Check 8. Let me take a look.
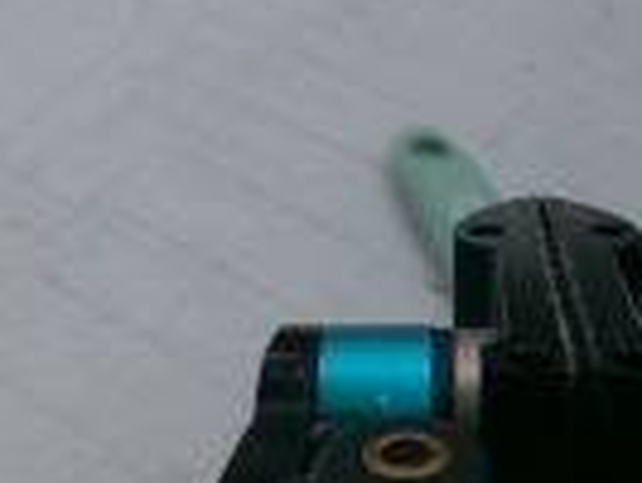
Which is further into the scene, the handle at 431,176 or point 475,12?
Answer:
That's point 475,12.
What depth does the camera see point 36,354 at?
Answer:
It's roughly 18.5 centimeters from the lens.
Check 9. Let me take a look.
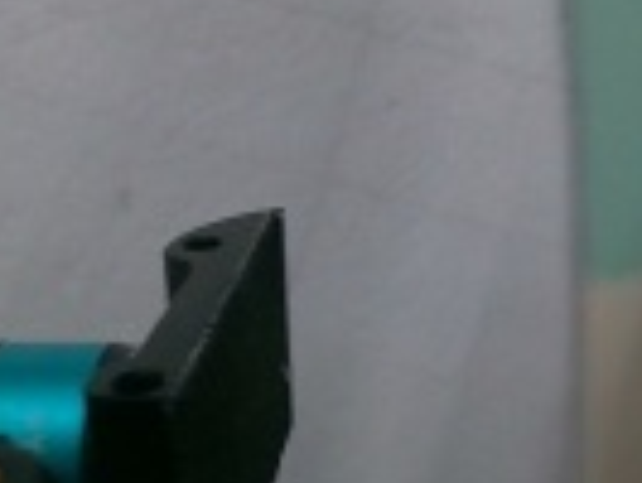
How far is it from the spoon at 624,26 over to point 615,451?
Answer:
approx 5.4 centimeters
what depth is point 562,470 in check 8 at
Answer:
Maybe 7.6 centimeters.
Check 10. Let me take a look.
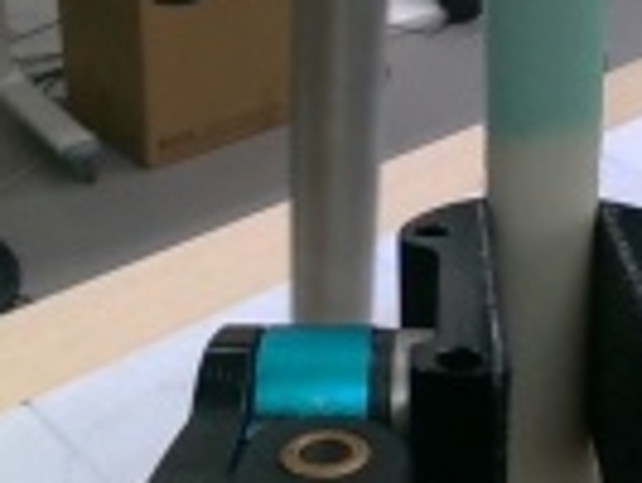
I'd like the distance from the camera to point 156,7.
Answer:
Maybe 179.6 centimeters.
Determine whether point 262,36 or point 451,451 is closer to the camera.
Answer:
point 451,451
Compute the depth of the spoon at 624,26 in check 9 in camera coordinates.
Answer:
13.1 centimeters from the camera.
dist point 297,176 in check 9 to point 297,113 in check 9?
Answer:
The distance is about 0.8 centimeters.
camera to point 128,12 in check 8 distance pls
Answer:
24.7 centimeters, roughly.
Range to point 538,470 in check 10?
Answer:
9.6 centimeters.
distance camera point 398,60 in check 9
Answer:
That's 13.3 centimeters.
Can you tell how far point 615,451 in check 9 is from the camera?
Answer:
Point 615,451 in check 9 sits about 12.7 centimeters away.
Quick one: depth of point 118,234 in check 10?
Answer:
Its depth is about 176.5 centimeters.
